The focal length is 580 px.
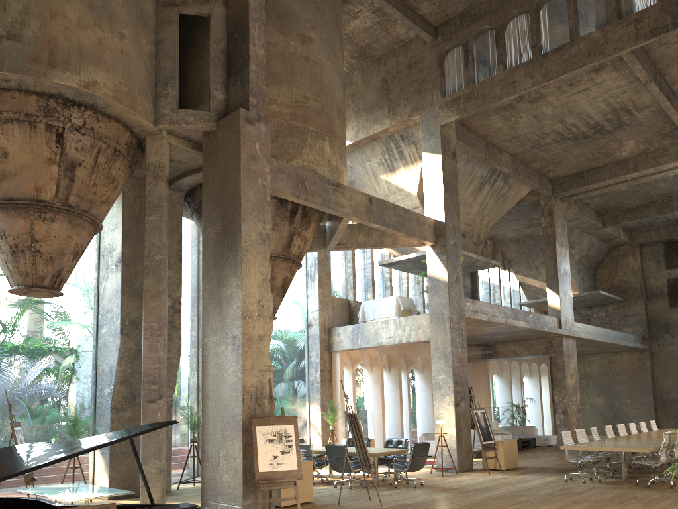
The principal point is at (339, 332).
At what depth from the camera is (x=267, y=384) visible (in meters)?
9.19

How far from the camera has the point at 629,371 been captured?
26840 millimetres

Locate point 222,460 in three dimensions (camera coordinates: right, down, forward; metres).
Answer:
(-1.80, 1.97, 9.03)

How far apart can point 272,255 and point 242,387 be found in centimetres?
432

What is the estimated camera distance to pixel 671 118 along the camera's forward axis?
1504 cm

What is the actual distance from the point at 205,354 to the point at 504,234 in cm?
1864

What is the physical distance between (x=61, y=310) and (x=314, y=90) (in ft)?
144

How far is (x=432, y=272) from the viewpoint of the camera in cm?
1489

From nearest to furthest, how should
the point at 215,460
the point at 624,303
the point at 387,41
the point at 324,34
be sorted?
the point at 215,460
the point at 324,34
the point at 387,41
the point at 624,303

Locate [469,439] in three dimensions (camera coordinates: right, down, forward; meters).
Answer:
(3.24, 2.63, 14.47)

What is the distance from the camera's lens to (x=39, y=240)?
9189 millimetres

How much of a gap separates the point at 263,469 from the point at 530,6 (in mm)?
12199

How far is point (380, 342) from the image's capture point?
16394mm

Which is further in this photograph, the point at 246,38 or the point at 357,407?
the point at 357,407

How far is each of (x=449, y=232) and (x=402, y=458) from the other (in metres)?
6.19

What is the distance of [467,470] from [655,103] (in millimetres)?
10804

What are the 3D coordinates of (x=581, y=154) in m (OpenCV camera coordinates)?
(7.64, -5.65, 18.37)

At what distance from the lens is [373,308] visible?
17.5m

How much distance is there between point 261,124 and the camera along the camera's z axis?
9.69m

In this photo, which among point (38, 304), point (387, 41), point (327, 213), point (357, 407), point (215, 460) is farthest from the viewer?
point (357, 407)

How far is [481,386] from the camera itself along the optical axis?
2418cm

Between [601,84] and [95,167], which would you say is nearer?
[95,167]
